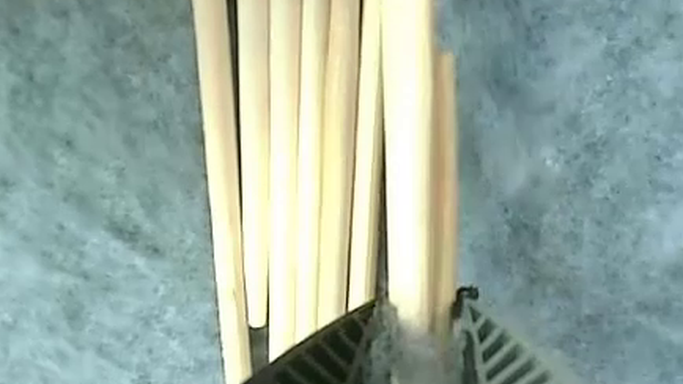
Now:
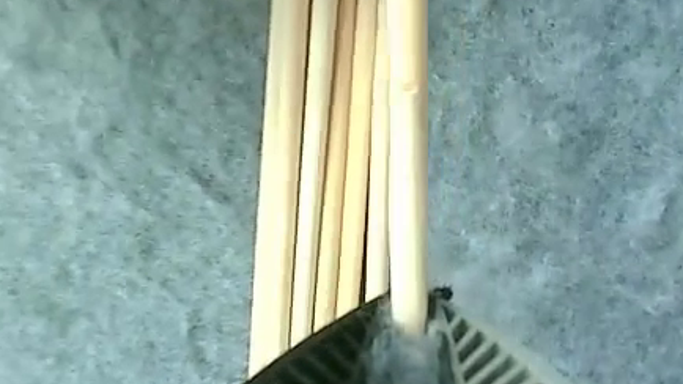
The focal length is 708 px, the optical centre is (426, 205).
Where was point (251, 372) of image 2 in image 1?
out of view
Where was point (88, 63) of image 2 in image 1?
out of view
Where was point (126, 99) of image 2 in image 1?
[13, 146]
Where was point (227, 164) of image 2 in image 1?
[153, 213]
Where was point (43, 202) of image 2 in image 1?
out of view
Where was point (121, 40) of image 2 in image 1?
out of view
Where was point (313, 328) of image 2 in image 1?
out of view
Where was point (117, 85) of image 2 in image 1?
out of view
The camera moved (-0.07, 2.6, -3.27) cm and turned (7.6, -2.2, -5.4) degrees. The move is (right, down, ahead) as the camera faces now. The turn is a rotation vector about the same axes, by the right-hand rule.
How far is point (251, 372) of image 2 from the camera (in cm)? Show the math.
Match in image 1: out of view, so can't triangulate
Depth ≈ 19.0 cm
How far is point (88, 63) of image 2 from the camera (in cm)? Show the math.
Match in image 1: out of view, so can't triangulate
Depth ≈ 17.5 cm
